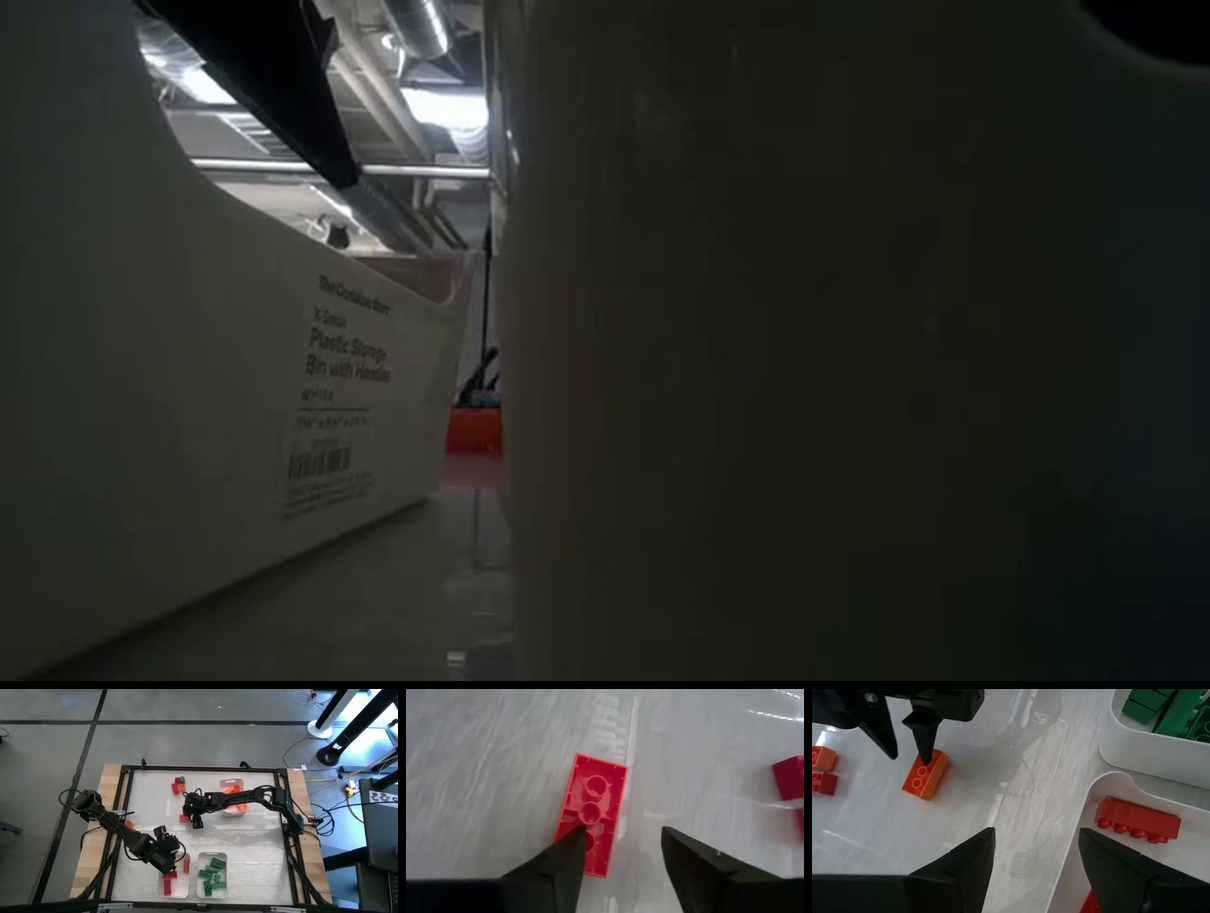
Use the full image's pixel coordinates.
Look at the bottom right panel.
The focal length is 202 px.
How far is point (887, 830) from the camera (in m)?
0.27
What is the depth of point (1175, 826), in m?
0.18
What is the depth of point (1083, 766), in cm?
24.1
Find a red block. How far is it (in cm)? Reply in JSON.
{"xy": [1138, 819], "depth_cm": 18.3}
